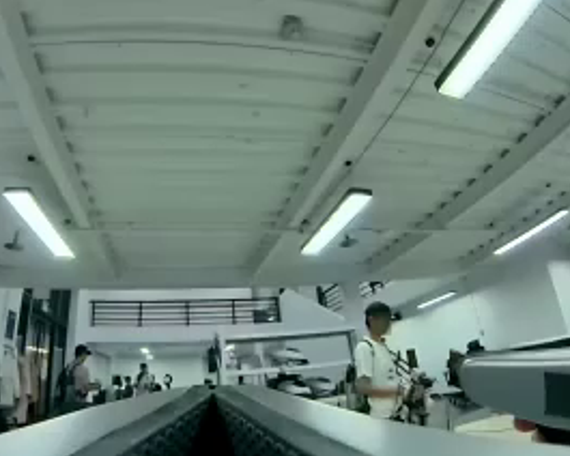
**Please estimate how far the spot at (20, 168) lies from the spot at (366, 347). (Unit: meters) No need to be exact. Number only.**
2.9

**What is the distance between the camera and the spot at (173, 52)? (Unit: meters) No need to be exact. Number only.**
1.5

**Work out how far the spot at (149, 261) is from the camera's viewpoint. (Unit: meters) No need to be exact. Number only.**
3.9

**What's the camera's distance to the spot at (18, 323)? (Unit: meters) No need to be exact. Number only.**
4.2

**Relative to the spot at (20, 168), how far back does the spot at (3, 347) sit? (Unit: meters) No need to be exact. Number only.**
1.3

